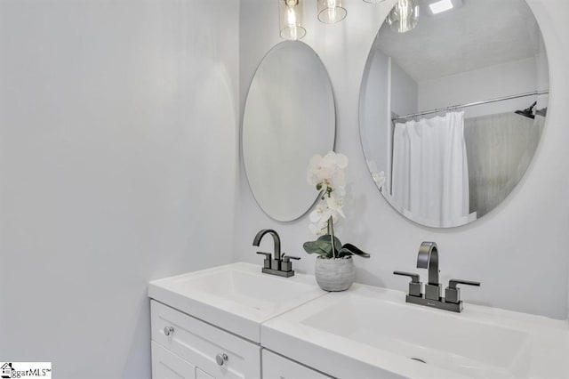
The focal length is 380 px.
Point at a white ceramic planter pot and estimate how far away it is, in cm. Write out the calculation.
Position in the image: (334, 273)
Edge pixels: (314, 273), (355, 272)
Size in the image = √((355 - 314)² + (273 - 272)²) = 41 px
Physical size ≈ 11.4 cm
Distance from the camera = focal length · physical size / size in the image = 380 · 11.4 / 41 = 105.7 cm
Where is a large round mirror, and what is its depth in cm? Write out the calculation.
Position in the image: (287, 128)
Edge pixels: (276, 219), (296, 41)
Size in the image = √((296 - 276)² + (219 - 41)²) = 179 px
Physical size ≈ 64.0 cm
Distance from the camera = focal length · physical size / size in the image = 380 · 64.0 / 179 = 135.9 cm
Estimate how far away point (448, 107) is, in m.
1.017
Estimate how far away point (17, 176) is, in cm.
95.9
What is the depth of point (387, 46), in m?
1.118
